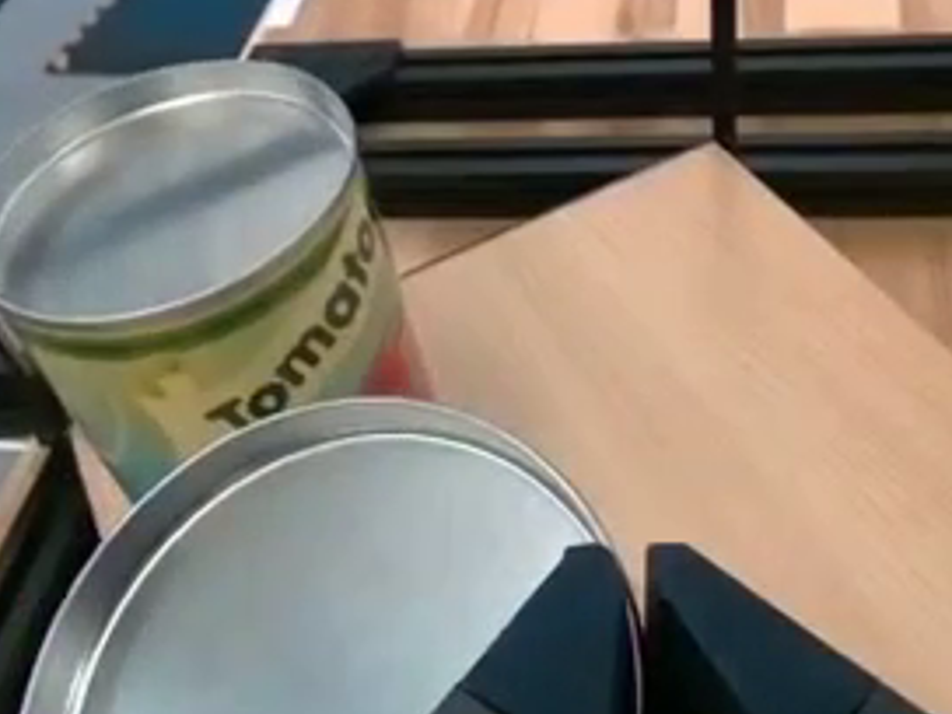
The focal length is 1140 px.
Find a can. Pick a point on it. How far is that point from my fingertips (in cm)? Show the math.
Where the fingertips would meet: pixel (631, 598), depth ≈ 11.0 cm
Can: pixel (176, 250), depth ≈ 17.4 cm
Ahead = object depth - fingertip depth = 17.4 - 11.0 = 6.4 cm
Right of the fingertips ≈ -6.4 cm
Down from the fingertips ≈ -4.2 cm
Distance = √(ahead² + right² + down²) = √(6.4² + (-6.4)² + (-4.2)²) = 10.0 cm
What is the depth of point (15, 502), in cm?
30.3
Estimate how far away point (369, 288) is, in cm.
19.5
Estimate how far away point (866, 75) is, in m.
0.372
